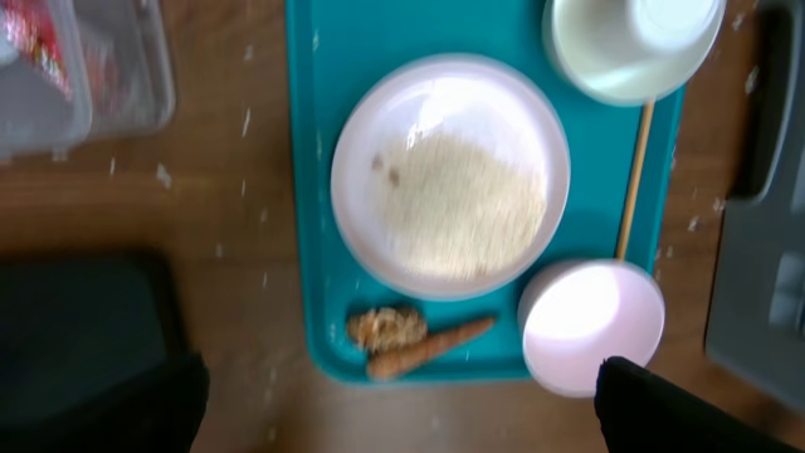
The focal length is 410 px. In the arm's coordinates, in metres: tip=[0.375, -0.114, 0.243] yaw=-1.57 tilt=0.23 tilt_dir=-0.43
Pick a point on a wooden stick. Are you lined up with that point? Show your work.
Wooden stick: at (395, 363)
Going straight down, the gripper lands at: (373, 196)
Offset right in the picture ≈ 0.016 m
Offset up in the picture ≈ -0.141 m
Picture right, in the arm's axes = (cos(yaw), sin(yaw)) = (cos(-1.57), sin(-1.57)) = (0.001, -1.000)
Picture up, in the arm's axes = (-sin(yaw), cos(yaw)) = (1.000, 0.001)
Move = offset right · picture right + offset up · picture up = 0.016 · (0.001, -1.000) + (-0.141) · (1.000, 0.001) = (-0.141, -0.016) m
Goal = tip + move = (0.375, -0.114) + (-0.141, -0.016) = (0.234, -0.130) m
Distance to move = √((-0.141)² + (-0.016)²) = 0.142 m
Lined up (within 0.02 m)? 0.142 ≥ 0.02, so no
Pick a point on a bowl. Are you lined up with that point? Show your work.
Bowl: at (459, 93)
Going straight down, the gripper lands at: (373, 196)
Offset right in the picture ≈ 0.065 m
Offset up in the picture ≈ 0.079 m
Picture right, in the arm's axes = (cos(yaw), sin(yaw)) = (cos(-1.57), sin(-1.57)) = (0.001, -1.000)
Picture up, in the arm's axes = (-sin(yaw), cos(yaw)) = (1.000, 0.001)
Move = offset right · picture right + offset up · picture up = 0.065 · (0.001, -1.000) + 0.079 · (1.000, 0.001) = (0.079, -0.065) m
Goal = tip + move = (0.375, -0.114) + (0.079, -0.065) = (0.454, -0.179) m
Distance to move = √(0.079² + (-0.065)²) = 0.102 m
Lined up (within 0.02 m)? 0.102 ≥ 0.02, so no
